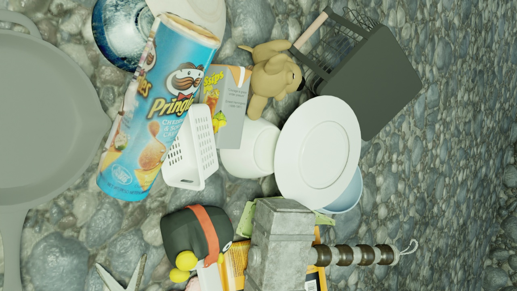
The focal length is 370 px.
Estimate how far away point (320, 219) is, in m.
0.694
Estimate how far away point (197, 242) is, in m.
0.510
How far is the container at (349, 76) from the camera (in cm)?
73.6
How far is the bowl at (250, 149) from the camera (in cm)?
64.1
